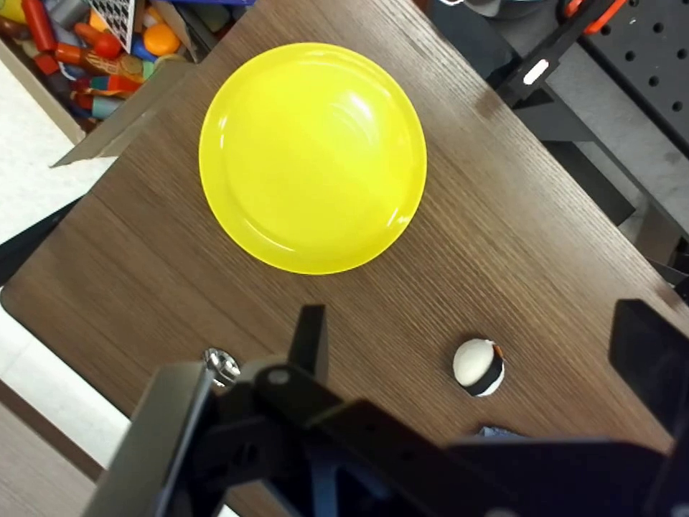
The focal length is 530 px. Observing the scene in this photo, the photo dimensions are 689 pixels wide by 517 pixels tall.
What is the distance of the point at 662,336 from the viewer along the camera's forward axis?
0.131 m

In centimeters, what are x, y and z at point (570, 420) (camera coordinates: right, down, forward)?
(21.5, 15.4, 48.7)

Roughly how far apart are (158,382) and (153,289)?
1.316 ft

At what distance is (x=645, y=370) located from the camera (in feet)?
0.454

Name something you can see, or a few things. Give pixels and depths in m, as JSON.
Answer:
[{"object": "white ball", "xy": [476, 367], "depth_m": 0.444}]

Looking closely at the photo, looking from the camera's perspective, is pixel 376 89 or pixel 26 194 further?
pixel 26 194

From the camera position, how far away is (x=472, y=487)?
0.073 metres

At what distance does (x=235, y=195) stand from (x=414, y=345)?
20.8 centimetres

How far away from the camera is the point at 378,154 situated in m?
0.442

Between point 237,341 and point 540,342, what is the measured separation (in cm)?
27.9

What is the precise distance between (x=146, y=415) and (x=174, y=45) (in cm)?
108.3

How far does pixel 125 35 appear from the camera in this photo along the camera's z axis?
1.089 m

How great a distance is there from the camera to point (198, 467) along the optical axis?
0.320ft

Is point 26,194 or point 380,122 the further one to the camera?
point 26,194

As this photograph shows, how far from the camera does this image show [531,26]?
1.242ft

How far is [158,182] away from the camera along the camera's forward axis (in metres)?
0.471

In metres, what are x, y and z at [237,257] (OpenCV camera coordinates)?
(-0.094, -0.001, 0.478)

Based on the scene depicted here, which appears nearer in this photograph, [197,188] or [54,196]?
[197,188]
